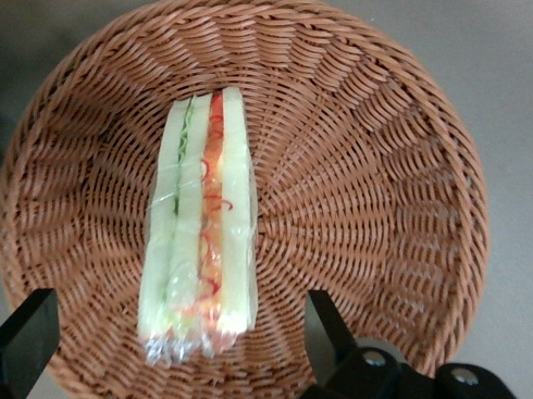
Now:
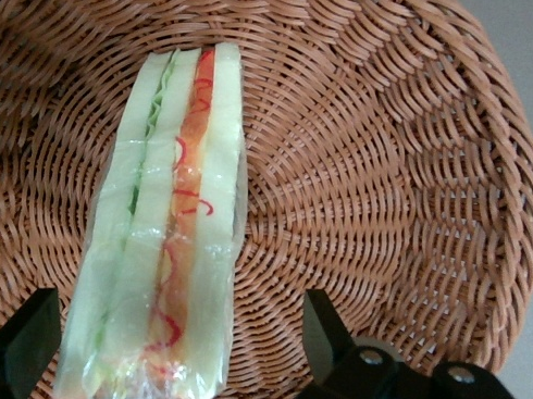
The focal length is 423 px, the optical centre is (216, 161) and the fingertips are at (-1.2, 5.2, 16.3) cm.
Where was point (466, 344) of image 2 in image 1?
[445, 297]
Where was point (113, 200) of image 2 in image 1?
[162, 207]
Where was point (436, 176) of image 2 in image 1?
[406, 170]
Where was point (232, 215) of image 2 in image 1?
[247, 208]
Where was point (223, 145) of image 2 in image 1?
[235, 161]
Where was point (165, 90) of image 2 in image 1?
[189, 127]
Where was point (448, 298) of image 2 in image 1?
[428, 265]
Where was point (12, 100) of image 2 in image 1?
[74, 147]
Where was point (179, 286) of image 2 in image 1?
[214, 257]
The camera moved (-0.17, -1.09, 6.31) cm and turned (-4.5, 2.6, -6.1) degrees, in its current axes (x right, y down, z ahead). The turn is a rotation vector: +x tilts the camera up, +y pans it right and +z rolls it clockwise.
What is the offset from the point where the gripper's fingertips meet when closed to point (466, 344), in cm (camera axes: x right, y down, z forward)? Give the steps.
In image 1: (445, 297)
Lens distortion: small
With the camera's turn undone = (445, 297) rotated by (4.5, -2.6, 6.1) degrees = (403, 280)
Shift in y = 280 - 344 = -64 px
Pixels from centre = 280 - 161 = 119 px
Depth = (focal length * move down - pixels from centre * move ahead) / shift = (423 * (-1.09) - 119 * 6.31) / (-64) = (-461.07 - 750.89) / (-64) = -1211.96 / (-64) = 18.9 cm
Right of the camera ~ 11.3 cm
Down from the camera ~ 8.3 cm
Offset = (right, down, depth) - fingertips = (11.3, 8.3, 18.9) - (-1.2, 5.2, 16.3) = (12.5, 3.1, 2.6) cm
If I closed now, would that point be between the fingertips? no
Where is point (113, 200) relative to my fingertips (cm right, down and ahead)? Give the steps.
In image 1: (162, 207)
Lens distortion: small
With the camera's turn undone = (162, 207) rotated by (4.5, -2.6, 6.1) degrees = (140, 167)
Shift in y = 167 - 200 = -33 px
Pixels from centre = 167 - 161 = 6 px
Depth = (focal length * move down - pixels from centre * move ahead) / shift = (423 * (-1.09) - 6 * 6.31) / (-33) = (-461.07 - 37.86) / (-33) = -498.93 / (-33) = 15.1 cm
Right of the camera = (x - centre x) * depth / focal length = (113 - 216) * 15.1 / 423 = -3.7 cm
Down from the camera = (y - centre y) * depth / focal length = (200 - 161) * 15.1 / 423 = 1.4 cm
Offset = (right, down, depth) - fingertips = (-3.7, 1.4, 15.1) - (-1.2, 5.2, 16.3) = (-2.5, -3.8, -1.2) cm
If I closed now, would that point be between the fingertips? no
